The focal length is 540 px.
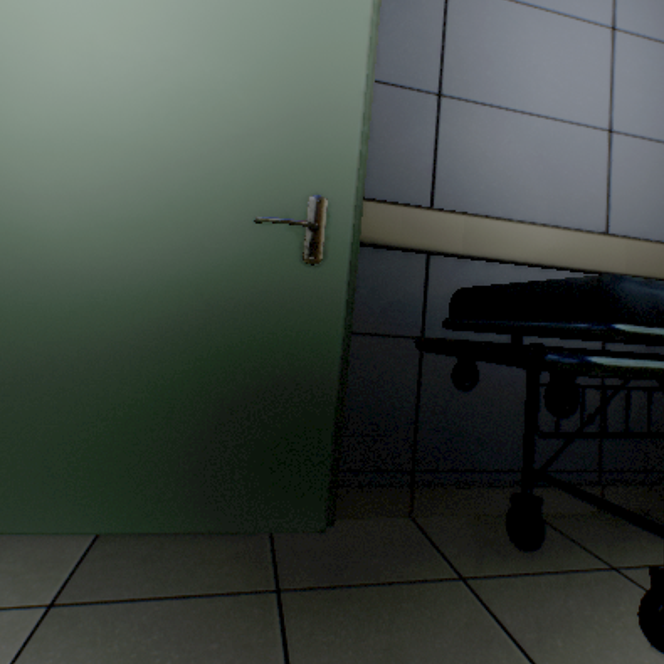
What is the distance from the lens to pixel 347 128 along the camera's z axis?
1747 mm

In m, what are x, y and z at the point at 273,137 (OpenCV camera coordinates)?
(-0.18, -0.64, 1.73)

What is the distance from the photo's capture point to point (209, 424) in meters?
1.75

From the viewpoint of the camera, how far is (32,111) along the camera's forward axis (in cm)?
169

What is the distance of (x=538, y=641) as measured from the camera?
1.25m

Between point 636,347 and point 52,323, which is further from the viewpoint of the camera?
point 636,347

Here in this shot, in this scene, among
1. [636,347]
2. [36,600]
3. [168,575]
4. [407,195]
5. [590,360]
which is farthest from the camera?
[636,347]

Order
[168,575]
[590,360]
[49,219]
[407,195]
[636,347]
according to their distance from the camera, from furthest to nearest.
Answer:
[636,347] > [407,195] > [49,219] > [168,575] > [590,360]

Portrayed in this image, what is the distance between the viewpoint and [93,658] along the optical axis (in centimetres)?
121

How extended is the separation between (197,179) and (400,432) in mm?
1135

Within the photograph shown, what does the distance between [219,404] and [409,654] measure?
87 cm

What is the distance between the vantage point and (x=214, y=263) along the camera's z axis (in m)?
1.73

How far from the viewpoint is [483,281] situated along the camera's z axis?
2074mm

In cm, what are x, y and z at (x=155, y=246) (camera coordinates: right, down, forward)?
(-52, -27, 172)

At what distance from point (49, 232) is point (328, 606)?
4.24 ft

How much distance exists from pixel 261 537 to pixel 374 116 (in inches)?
59.5

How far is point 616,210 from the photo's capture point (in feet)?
7.07

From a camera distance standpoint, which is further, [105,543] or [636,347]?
[636,347]

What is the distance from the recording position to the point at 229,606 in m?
1.41

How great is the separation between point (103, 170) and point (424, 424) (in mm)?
1380

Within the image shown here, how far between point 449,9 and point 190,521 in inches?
82.0

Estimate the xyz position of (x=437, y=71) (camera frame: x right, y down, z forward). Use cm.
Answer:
(43, -105, 202)

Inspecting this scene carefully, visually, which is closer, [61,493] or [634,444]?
[61,493]
